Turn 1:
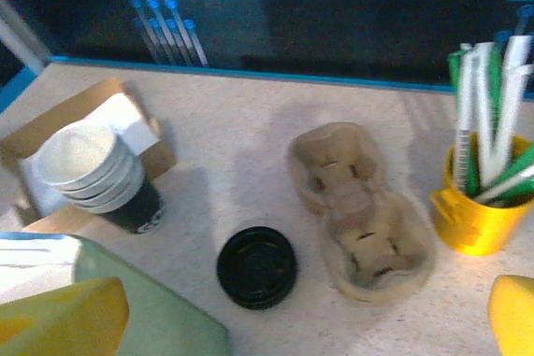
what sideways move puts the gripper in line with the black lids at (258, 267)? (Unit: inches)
2.0 inches to the left
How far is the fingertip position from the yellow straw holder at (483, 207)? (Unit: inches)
11.4 inches
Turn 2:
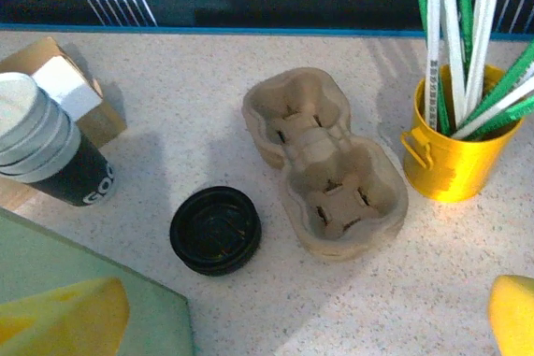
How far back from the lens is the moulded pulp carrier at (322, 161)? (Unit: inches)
13.9 inches
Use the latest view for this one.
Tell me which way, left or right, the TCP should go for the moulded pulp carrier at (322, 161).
right
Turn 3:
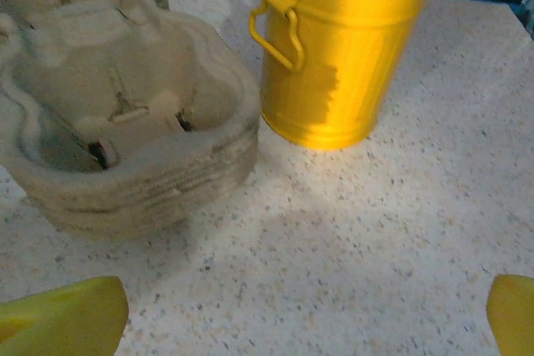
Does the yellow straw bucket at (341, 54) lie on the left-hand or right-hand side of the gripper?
right
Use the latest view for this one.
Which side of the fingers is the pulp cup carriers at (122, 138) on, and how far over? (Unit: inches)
3.7 inches to the left
